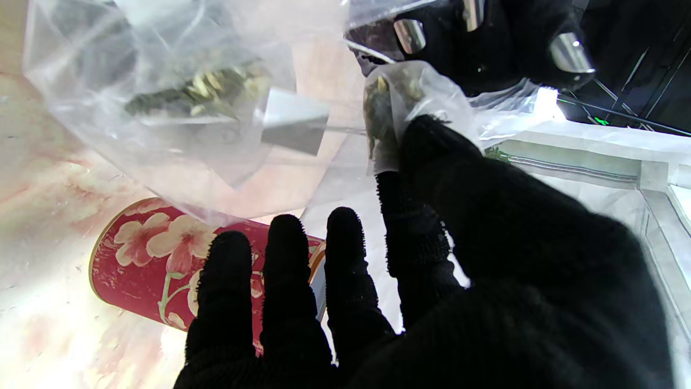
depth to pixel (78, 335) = 23.5 cm
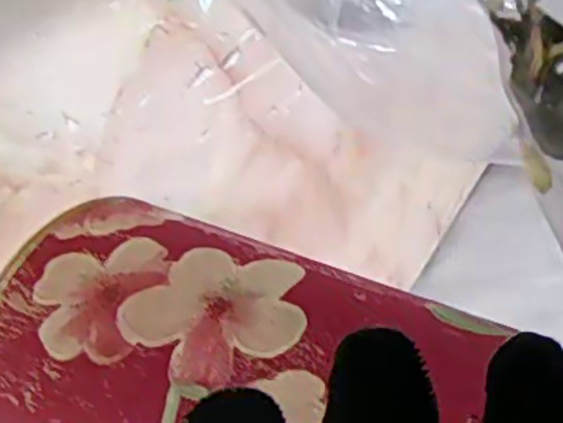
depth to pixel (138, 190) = 34.0 cm
